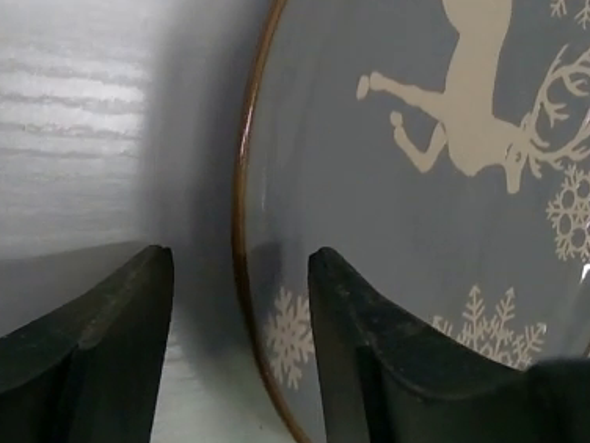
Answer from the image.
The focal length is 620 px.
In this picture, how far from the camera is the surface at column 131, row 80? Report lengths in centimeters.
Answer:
about 13.7 cm
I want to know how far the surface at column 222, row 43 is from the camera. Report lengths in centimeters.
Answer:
about 15.1 cm
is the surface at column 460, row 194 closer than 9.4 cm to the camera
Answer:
no
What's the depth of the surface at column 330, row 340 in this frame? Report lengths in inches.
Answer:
about 4.1 in
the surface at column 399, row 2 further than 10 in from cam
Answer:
no
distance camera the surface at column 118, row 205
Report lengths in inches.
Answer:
about 5.5 in
